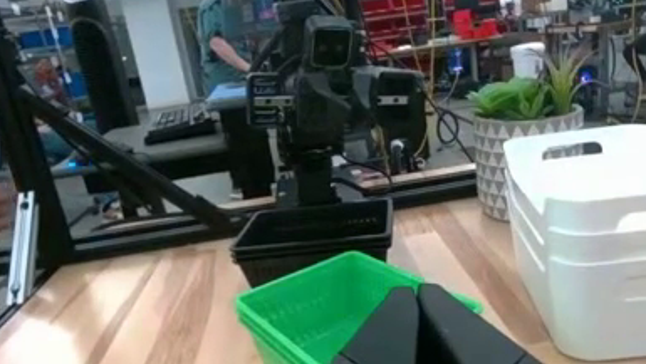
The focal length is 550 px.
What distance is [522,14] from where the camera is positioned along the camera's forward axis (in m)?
3.920

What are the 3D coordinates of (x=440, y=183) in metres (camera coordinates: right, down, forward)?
(0.186, 0.003, 0.846)

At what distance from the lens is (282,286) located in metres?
0.437

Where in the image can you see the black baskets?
(316, 230)

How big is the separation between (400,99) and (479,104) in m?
0.178

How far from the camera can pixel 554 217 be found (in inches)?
13.99

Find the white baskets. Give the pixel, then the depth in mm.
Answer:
(633, 230), 338 mm

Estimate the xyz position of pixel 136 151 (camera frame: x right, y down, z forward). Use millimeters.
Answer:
(-448, -71, 1359)

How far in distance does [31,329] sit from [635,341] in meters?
0.612

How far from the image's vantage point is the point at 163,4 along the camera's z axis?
4126 mm

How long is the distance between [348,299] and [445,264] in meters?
0.164

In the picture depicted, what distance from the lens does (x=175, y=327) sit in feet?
1.859

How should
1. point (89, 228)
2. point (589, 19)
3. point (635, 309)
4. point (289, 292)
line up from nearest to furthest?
point (635, 309)
point (289, 292)
point (89, 228)
point (589, 19)

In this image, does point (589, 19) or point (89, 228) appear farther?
point (589, 19)

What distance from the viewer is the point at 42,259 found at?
80.4 centimetres

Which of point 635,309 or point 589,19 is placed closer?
point 635,309

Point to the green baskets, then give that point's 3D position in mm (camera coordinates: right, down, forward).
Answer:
(316, 314), at (-5, 111, 449)

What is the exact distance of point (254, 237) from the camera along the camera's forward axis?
602 mm

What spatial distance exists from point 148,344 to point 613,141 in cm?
50.1

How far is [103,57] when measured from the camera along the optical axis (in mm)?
1894
